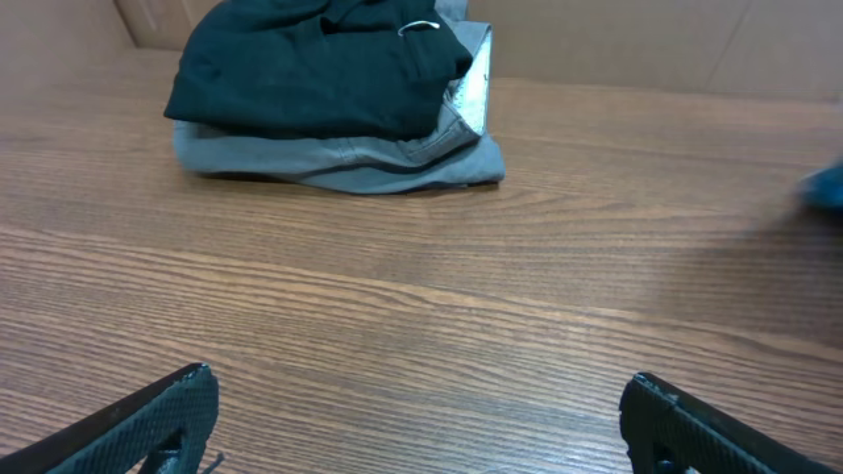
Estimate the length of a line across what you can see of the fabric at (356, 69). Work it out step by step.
Actual span ≈ 21.6 cm
Endpoints: (179, 69), (466, 69)
Apparent span = 466 - 179 = 287 px
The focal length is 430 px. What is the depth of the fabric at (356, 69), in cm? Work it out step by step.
Depth = focal length · actual span / apparent span = 430 · 21.6 / 287 = 32.4 cm
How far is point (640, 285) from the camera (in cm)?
28.1
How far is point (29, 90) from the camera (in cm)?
49.1
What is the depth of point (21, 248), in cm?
30.1
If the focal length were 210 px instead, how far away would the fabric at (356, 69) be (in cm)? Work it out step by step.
Depth = focal length · actual span / apparent span = 210 · 21.6 / 287 = 15.8 cm
